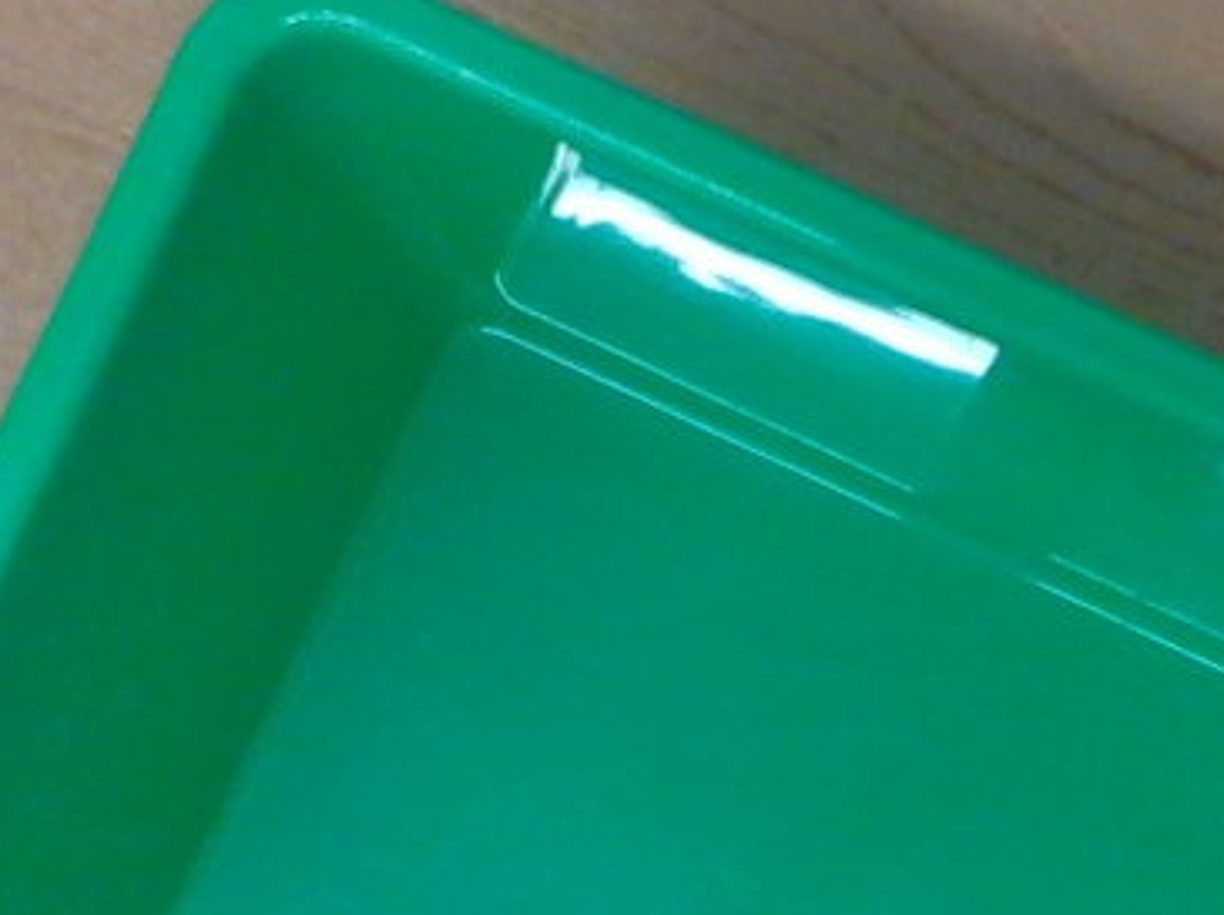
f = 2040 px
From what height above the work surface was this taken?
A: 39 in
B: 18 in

B: 18 in

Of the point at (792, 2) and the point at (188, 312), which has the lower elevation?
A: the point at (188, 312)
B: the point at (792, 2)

B: the point at (792, 2)

